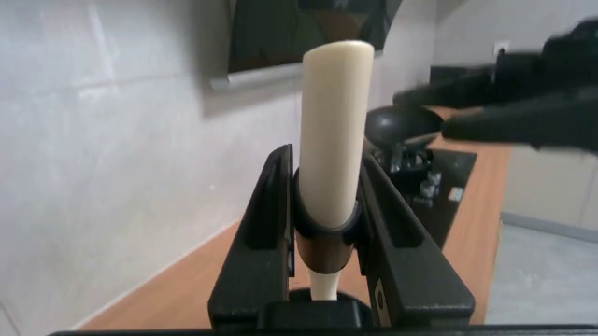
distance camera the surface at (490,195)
866 millimeters, roughly.

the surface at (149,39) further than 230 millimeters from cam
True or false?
true

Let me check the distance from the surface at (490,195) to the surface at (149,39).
About 935 millimeters apart.

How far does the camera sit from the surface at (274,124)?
That's 941 millimeters.

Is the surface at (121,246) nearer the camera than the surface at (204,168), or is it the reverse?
Should be the surface at (121,246).

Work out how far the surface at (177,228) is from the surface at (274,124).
Best guess: 415 millimeters.

